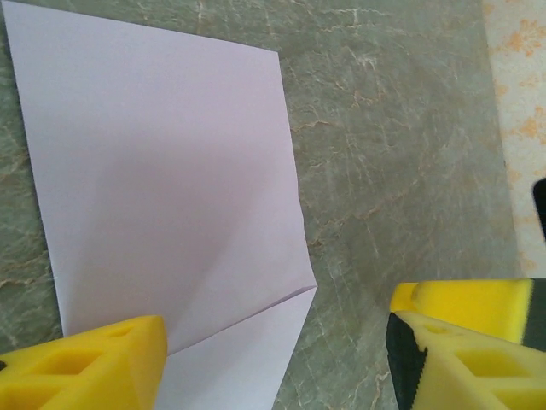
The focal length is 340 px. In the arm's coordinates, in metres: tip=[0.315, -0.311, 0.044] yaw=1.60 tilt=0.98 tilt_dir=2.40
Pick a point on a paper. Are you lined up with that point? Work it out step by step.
Paper: pixel (158, 130)
Going straight down, the gripper lands at: (208, 319)
Offset right in the picture ≈ -0.022 m
Offset up in the picture ≈ 0.063 m
Picture right, in the arm's axes = (cos(yaw), sin(yaw)) = (cos(1.60), sin(1.60)) = (-0.029, 1.000)
Picture up, in the arm's axes = (-sin(yaw), cos(yaw)) = (-1.000, -0.029)
Move = offset right * picture right + offset up * picture up = -0.022 * (-0.029, 1.000) + 0.063 * (-1.000, -0.029) = (-0.062, -0.024) m
New position = tip + move = (0.315, -0.311) + (-0.062, -0.024) = (0.253, -0.335) m
Distance to move = sqrt((-0.062)^2 + (-0.024)^2) = 0.066 m
Lined up (within 0.02 m)? 0.066 >= 0.02, so no
